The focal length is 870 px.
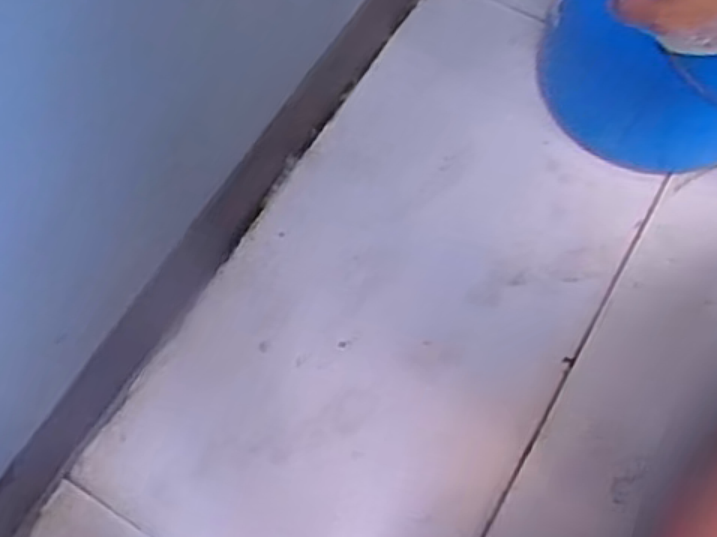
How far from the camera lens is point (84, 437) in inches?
28.25

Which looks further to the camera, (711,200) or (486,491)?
(711,200)

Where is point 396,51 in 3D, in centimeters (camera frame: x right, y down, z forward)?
(3.7, -21.1, 85.4)

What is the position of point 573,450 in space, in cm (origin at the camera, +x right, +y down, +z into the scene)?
(17.3, 14.7, 72.8)

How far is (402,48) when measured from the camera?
85.7cm

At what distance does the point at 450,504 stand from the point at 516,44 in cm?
43.6

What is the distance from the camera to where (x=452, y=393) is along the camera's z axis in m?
0.746

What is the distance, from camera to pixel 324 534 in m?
0.703

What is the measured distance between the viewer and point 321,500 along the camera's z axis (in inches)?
28.15

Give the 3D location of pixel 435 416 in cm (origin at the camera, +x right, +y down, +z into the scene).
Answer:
(6.4, 12.3, 73.9)

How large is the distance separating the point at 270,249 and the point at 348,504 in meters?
0.230

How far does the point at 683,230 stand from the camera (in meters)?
0.786

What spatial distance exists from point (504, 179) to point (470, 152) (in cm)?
4.0

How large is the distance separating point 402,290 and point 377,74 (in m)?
0.218

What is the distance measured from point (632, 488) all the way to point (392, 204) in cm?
30.6

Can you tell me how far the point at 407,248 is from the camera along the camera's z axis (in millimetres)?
779

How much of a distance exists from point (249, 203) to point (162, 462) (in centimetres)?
24.1

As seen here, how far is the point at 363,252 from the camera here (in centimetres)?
77.7

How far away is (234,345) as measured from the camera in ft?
2.453
